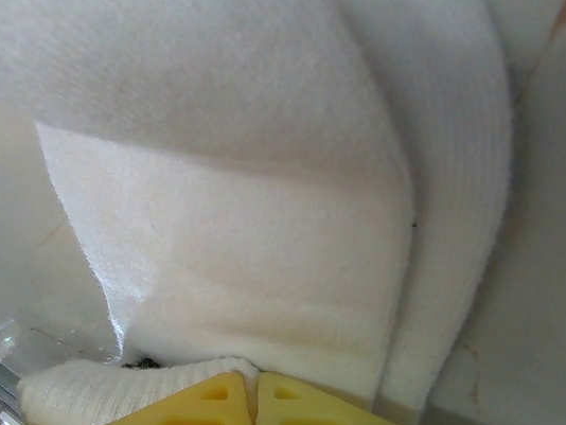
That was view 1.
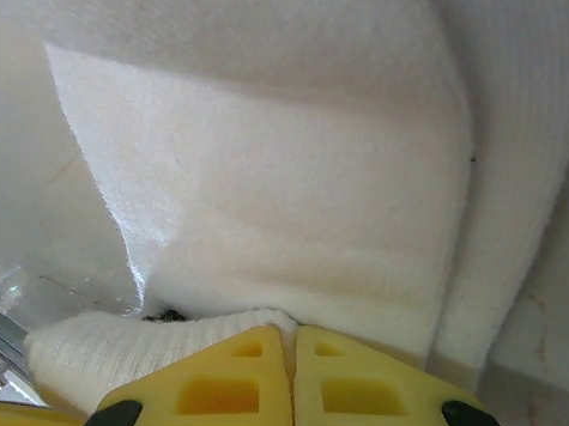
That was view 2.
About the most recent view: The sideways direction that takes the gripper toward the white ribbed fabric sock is left.
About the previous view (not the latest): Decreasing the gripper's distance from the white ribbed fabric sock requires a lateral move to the left.
